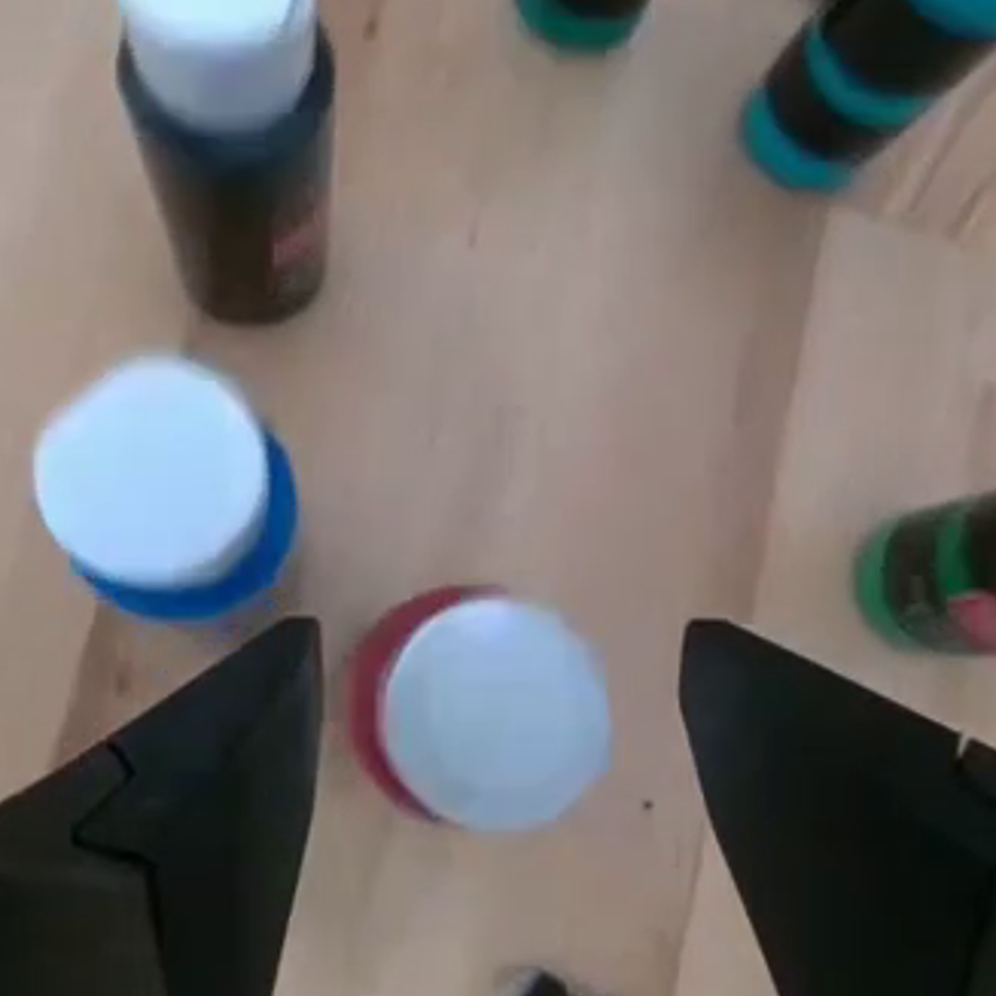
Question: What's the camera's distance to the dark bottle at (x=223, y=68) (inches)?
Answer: 5.0 inches

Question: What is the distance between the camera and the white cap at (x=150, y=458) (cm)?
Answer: 10.8 centimetres

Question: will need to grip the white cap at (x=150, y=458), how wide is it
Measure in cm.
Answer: 2.5 centimetres

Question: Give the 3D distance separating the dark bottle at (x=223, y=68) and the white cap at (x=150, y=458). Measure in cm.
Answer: 5.5 centimetres

